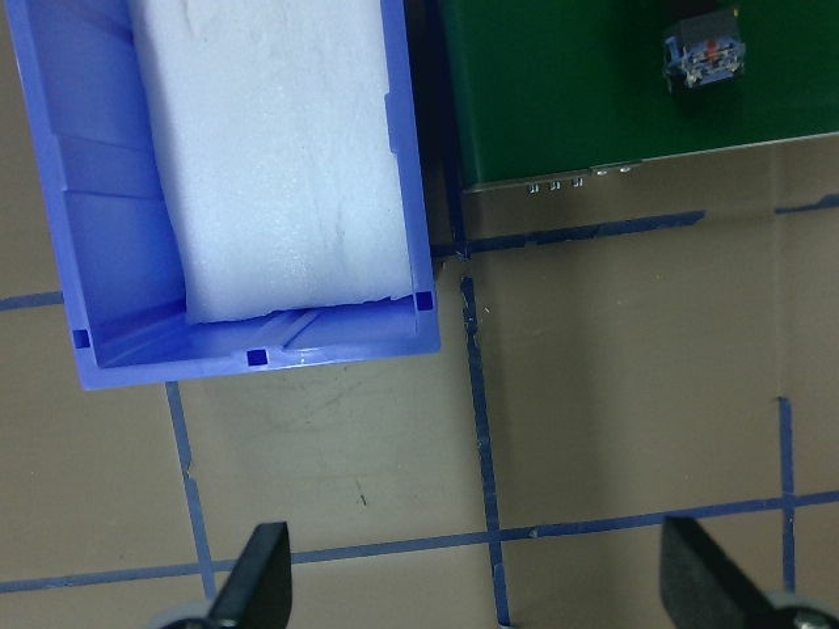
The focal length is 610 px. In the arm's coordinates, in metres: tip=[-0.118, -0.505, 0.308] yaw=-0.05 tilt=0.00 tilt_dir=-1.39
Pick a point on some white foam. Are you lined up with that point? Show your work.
White foam: at (266, 91)
Where the gripper would land: (441, 343)
Error right in the picture ≈ -0.113 m
Error up in the picture ≈ 0.179 m
Picture right, in the arm's axes = (cos(yaw), sin(yaw)) = (cos(-0.05), sin(-0.05)) = (0.999, -0.050)
Picture up, in the arm's axes = (-sin(yaw), cos(yaw)) = (0.050, 0.999)
Move = error right × picture right + error up × picture up = -0.113 × (0.999, -0.050) + 0.179 × (0.050, 0.999) = (-0.104, 0.184) m
Target = tip + move = (-0.118, -0.505) + (-0.104, 0.184) = (-0.222, -0.321) m
Distance to move = √((-0.104)² + 0.184²) = 0.211 m
Lined up (within 0.02 m)? 0.211 ≥ 0.02, so no
